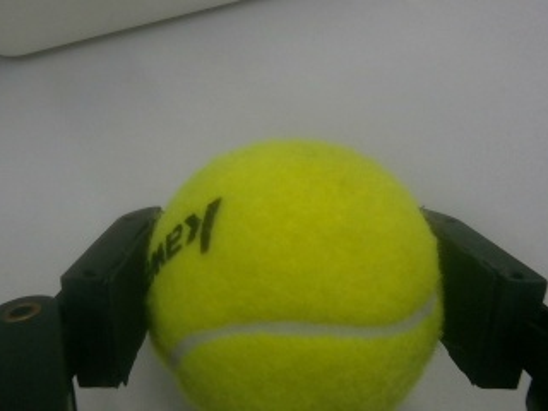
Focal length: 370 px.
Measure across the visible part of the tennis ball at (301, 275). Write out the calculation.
Real size ≈ 5.8 cm
Opposite edges: (149, 275), (439, 275)
Size in pixels = 439 - 149 = 290 px
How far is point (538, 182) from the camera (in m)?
0.164
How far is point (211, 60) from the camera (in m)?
0.199
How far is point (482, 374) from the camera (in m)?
0.071
